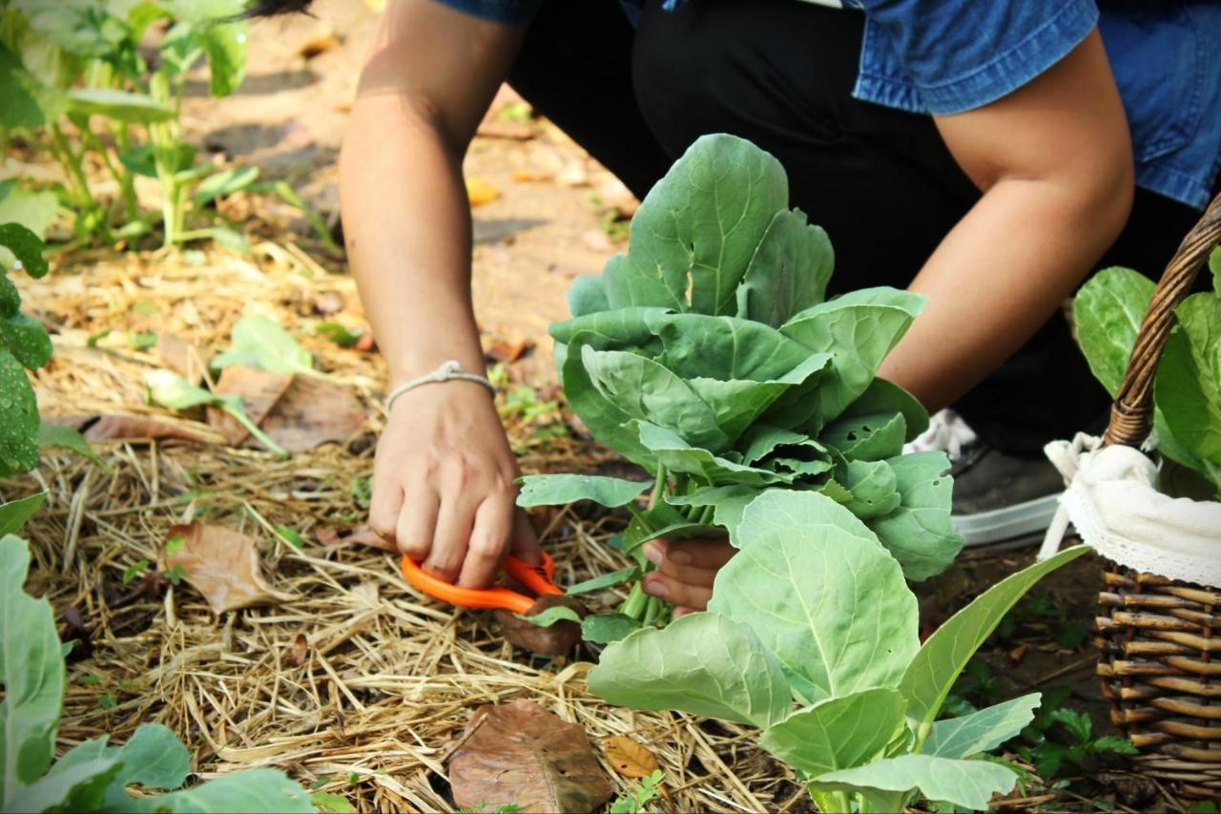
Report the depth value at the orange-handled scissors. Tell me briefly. Estimated at 1.09 m.
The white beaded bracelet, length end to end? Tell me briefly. around 0.06 m
